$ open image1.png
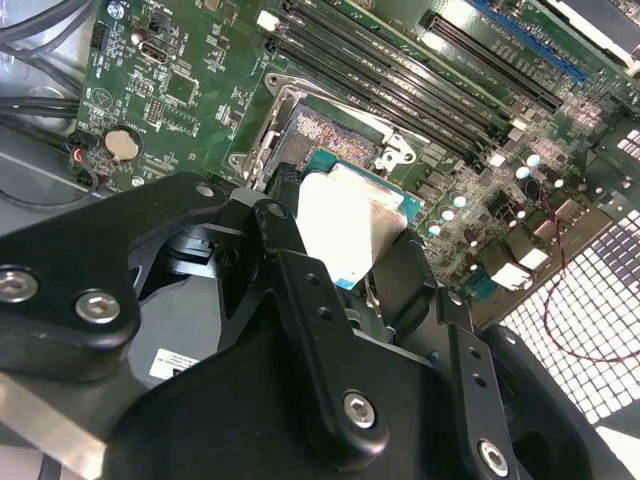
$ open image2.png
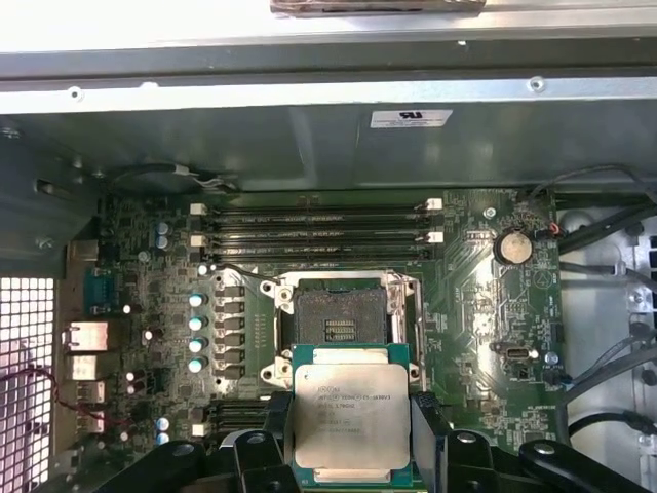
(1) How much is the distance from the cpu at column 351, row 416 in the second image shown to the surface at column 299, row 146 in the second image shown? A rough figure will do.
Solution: 5 in.
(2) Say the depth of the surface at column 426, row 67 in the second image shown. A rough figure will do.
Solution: 5 in.
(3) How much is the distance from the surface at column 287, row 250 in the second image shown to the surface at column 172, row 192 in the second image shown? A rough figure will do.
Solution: 3 in.
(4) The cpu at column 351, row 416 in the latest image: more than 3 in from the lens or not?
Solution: Yes.
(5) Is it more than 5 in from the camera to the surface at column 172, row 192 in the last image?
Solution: Yes.
